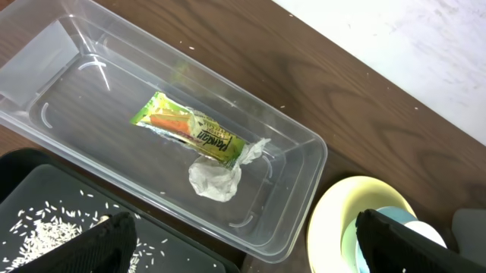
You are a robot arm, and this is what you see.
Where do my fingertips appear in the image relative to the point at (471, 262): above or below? above
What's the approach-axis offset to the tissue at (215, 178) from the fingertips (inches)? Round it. 7 inches
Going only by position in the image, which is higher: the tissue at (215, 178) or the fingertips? the tissue at (215, 178)
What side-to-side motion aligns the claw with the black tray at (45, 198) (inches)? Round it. 8 inches to the left
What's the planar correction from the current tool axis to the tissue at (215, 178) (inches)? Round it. 1 inch to the left and 4 inches down
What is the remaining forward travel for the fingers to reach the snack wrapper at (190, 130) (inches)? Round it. 8 inches
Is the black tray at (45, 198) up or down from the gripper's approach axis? down
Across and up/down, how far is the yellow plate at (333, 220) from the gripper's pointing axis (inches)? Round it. 5 inches to the right and 7 inches down
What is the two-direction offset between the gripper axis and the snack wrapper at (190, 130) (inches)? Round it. 3 inches to the left and 2 inches down
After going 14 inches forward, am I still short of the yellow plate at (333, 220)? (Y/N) N
